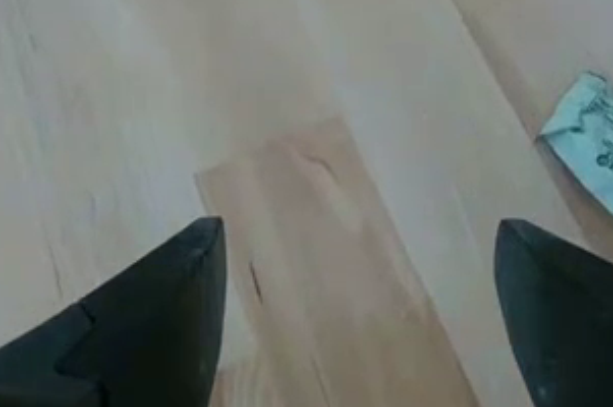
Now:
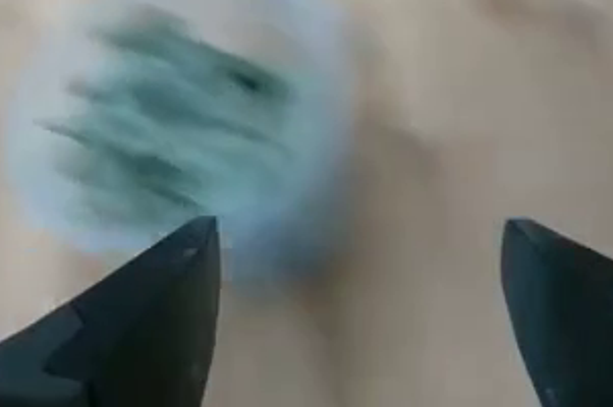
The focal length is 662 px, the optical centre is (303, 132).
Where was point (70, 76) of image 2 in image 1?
out of view
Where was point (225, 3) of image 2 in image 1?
out of view
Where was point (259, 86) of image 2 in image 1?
out of view
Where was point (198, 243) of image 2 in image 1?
on the gripper
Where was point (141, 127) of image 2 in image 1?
out of view
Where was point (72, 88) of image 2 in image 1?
out of view
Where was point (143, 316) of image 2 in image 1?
on the gripper
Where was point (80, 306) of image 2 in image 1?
on the gripper
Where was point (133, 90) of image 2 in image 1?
out of view
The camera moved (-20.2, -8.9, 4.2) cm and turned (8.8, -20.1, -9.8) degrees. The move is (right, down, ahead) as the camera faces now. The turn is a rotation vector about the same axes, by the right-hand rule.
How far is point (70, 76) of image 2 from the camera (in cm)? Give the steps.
In image 1: out of view, so can't triangulate
Depth by eye ≈ 20.9 cm
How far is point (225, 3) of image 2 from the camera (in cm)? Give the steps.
In image 1: out of view, so can't triangulate
Depth by eye ≈ 21.8 cm
